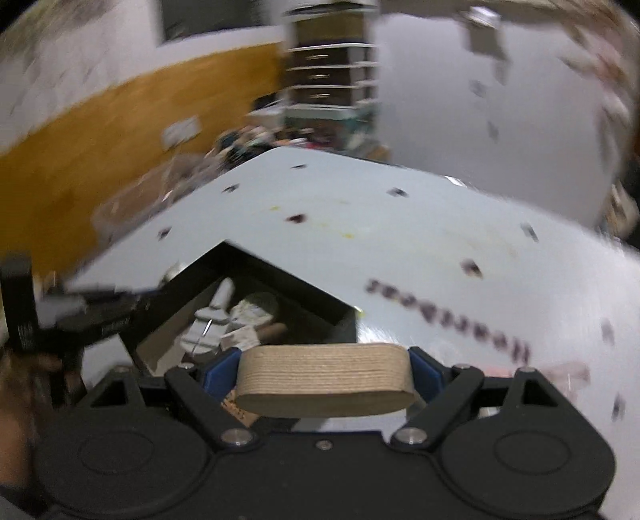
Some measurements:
Find any box and give the pixel. -> <280, 277>
How far into the scene is the table at <447, 316>, counting from the camera (m)? Reply in plain English. -> Looking through the camera, the table at <447, 316> is about 0.327 m away.
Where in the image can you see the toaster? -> I can't see the toaster here.
the surface at <152, 49> further from lens than the surface at <384, 184>
Reply YES or NO. -> YES
